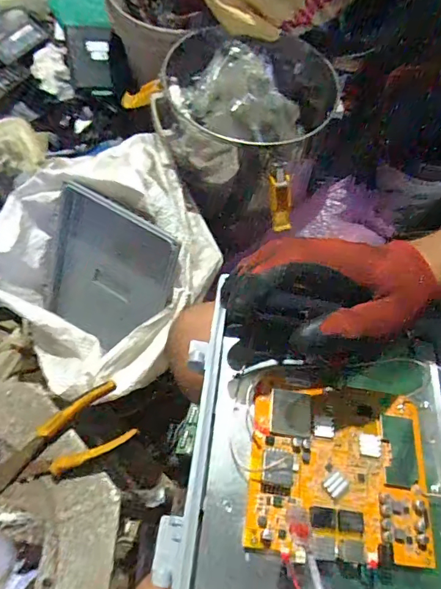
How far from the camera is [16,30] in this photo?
1.015 meters

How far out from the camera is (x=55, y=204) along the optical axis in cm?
67.1

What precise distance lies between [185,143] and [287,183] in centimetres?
19.0

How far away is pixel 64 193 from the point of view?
0.657 meters

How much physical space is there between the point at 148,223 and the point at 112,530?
1.266 ft

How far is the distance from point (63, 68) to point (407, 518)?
1.063 meters

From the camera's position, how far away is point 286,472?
0.302 m

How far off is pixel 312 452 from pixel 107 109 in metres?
0.929

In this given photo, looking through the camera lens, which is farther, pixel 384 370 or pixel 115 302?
pixel 115 302

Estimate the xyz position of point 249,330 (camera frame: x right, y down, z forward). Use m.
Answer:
(0.024, 0.029, 0.353)

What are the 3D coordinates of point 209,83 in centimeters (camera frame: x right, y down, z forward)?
(-1.8, -34.9, 72.7)

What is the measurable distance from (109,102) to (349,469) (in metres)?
0.946

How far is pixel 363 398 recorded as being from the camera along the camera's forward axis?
35.0cm

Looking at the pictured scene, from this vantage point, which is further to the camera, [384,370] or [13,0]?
[13,0]

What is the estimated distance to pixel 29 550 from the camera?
0.742 meters

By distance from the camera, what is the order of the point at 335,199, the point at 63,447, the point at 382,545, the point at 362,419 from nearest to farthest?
the point at 382,545 < the point at 362,419 < the point at 63,447 < the point at 335,199

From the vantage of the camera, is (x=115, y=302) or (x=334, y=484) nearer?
(x=334, y=484)

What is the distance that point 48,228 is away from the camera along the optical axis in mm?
692

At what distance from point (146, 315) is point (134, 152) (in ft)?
0.849

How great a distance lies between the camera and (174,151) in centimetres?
75.2

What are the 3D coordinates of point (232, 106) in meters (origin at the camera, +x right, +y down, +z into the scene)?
(0.019, -0.306, 0.713)

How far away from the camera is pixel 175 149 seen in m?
0.751

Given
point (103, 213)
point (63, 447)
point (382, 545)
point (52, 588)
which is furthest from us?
point (103, 213)
